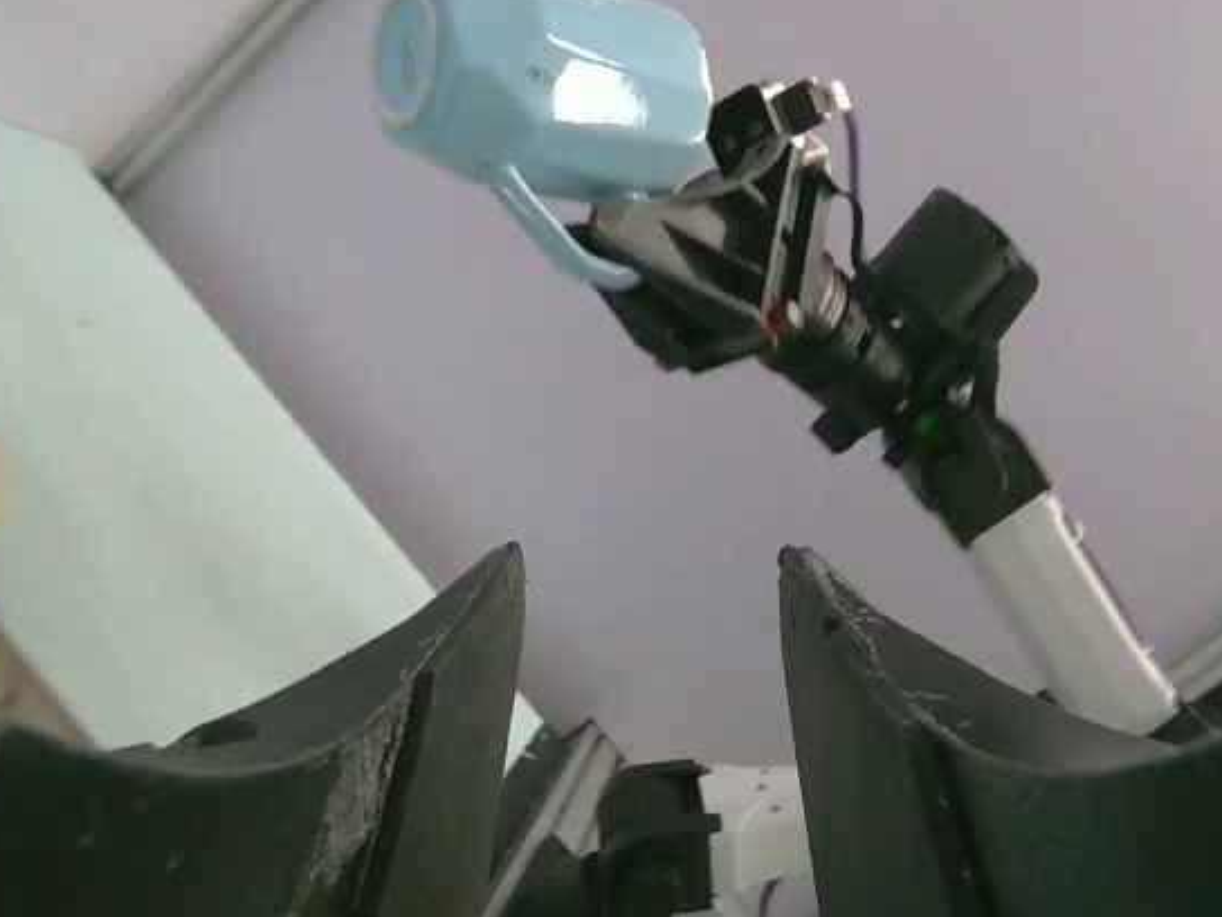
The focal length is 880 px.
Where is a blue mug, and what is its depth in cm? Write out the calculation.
Pixel: (544, 84)
Endpoints: (379, 22), (687, 174)
Size in the image = sqrt((687 - 379)^2 + (174 - 22)^2) = 343 px
True size: about 12.4 cm
Depth = focal length * true size / size in the image = 880 * 12.4 / 343 = 31.8 cm
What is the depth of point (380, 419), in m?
0.87
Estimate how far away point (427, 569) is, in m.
0.88
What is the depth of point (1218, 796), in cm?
3.7
